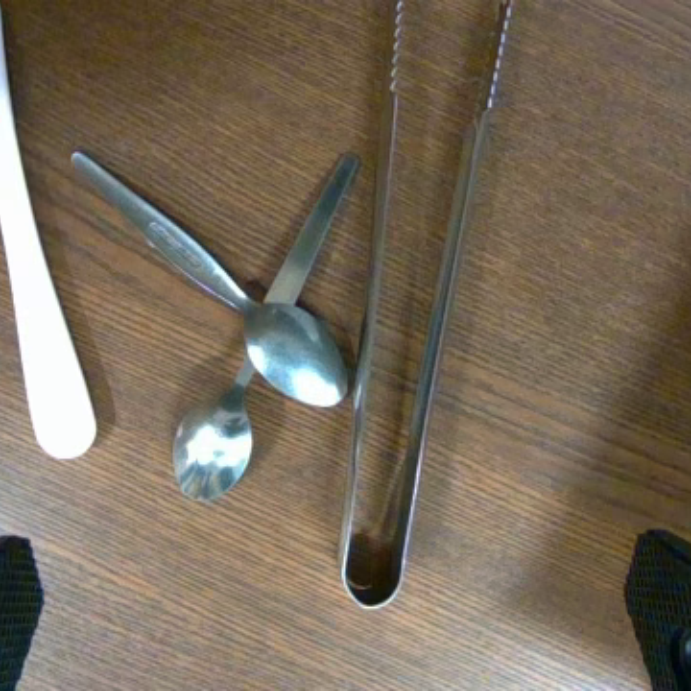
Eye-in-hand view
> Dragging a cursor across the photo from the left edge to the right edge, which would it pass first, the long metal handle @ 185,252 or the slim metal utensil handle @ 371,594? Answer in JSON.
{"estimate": "the long metal handle"}
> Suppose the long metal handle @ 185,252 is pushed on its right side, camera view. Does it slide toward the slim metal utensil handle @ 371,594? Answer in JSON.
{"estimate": "no"}
